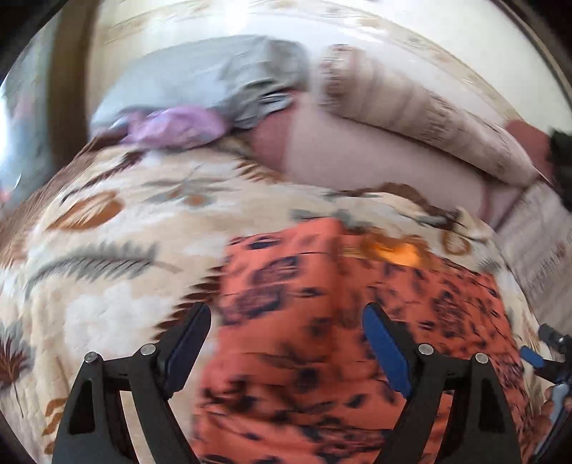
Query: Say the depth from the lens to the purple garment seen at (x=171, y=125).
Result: 379 millimetres.
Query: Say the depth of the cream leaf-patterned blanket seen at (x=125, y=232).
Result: 218 millimetres.
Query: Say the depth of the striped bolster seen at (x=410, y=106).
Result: 372 millimetres.
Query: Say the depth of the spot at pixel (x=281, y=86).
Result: 459 millimetres.
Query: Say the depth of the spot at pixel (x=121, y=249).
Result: 197 millimetres.
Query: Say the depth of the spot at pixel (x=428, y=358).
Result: 61 millimetres.
